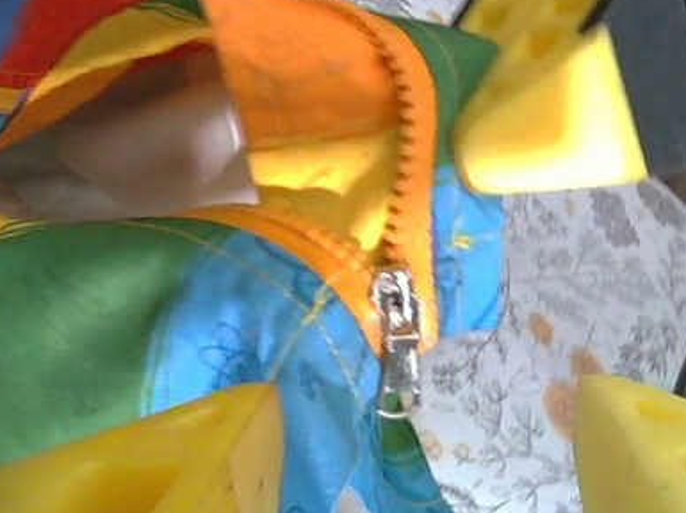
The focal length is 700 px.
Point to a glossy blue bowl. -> not in frame
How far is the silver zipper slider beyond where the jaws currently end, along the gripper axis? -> approximately 33 millimeters
